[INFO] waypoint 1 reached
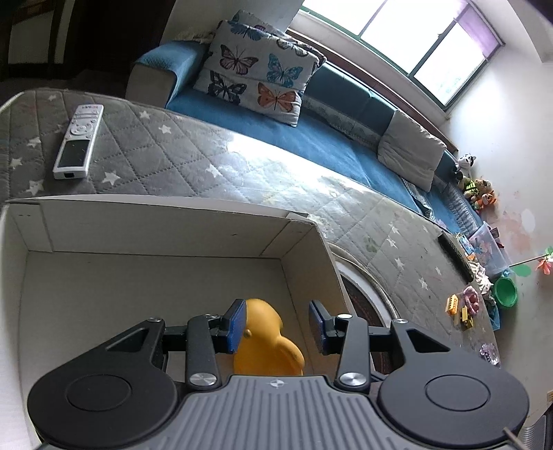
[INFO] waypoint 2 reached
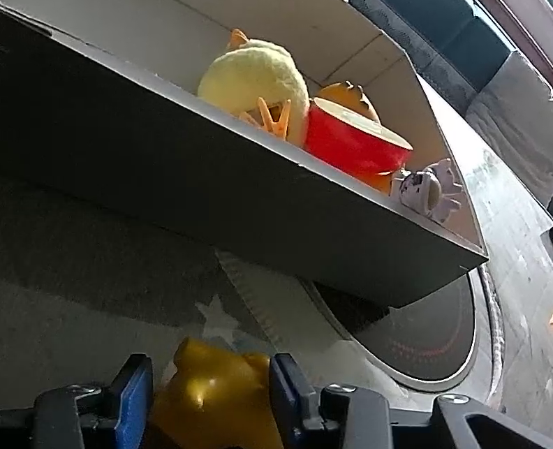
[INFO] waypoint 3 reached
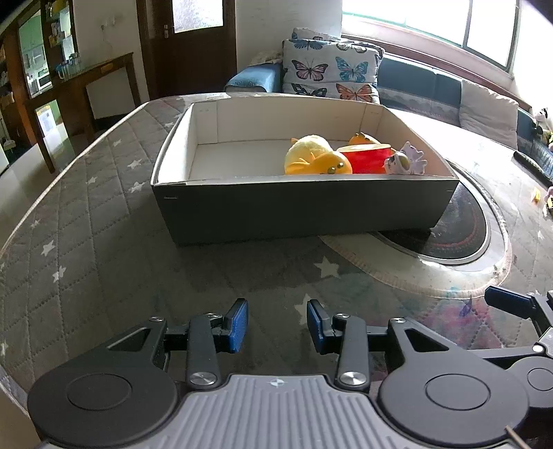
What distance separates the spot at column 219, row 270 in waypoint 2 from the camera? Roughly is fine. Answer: 233 millimetres
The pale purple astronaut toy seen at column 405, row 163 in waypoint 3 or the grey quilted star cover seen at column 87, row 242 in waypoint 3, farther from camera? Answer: the grey quilted star cover
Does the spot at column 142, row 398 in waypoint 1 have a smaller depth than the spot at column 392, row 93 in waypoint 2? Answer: yes
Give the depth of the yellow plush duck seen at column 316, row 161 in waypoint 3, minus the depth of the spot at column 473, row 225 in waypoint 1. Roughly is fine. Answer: -1489 millimetres
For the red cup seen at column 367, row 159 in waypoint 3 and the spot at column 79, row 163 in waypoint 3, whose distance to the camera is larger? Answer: the spot at column 79, row 163 in waypoint 3
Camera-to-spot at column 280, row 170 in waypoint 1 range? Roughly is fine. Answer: 408 millimetres
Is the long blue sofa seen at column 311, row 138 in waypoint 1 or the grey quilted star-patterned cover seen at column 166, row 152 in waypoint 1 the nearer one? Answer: the grey quilted star-patterned cover
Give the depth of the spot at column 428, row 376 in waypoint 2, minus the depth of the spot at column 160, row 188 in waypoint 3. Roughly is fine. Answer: 138 millimetres
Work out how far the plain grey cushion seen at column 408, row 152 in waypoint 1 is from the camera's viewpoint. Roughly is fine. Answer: 1731 millimetres
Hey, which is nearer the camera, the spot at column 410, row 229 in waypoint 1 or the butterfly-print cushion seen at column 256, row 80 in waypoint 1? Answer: the spot at column 410, row 229 in waypoint 1
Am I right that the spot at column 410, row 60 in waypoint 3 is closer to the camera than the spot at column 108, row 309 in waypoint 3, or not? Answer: no
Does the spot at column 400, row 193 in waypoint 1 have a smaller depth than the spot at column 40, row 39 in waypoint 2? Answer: no
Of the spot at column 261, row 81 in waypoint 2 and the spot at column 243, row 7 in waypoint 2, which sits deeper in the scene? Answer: the spot at column 243, row 7 in waypoint 2
